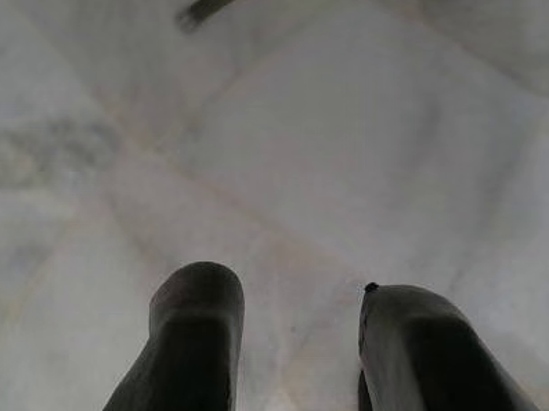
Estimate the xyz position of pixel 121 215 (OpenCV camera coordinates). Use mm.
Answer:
(-177, 11, 644)

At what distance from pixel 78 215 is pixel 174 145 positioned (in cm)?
13.8

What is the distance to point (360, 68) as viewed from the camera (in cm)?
65.9

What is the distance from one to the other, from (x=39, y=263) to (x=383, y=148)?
41.7cm

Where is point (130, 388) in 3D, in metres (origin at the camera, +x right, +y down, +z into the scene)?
(-0.019, 0.024, 0.071)

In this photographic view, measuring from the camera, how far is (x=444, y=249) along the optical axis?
2.080 feet

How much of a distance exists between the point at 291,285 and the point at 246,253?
61 millimetres

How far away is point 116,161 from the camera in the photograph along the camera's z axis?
0.651 meters

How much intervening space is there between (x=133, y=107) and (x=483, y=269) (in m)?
0.438

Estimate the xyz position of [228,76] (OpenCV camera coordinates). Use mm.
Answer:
(-53, -148, 659)

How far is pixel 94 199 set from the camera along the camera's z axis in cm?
64.7

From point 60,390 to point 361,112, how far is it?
1.535 ft

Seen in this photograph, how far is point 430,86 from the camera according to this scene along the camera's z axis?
658 mm

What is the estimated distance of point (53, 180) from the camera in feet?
2.133

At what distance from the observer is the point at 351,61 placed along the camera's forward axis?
660mm

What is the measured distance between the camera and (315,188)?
642 mm

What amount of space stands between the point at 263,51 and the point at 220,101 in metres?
0.076

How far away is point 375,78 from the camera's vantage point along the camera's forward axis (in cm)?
65.8
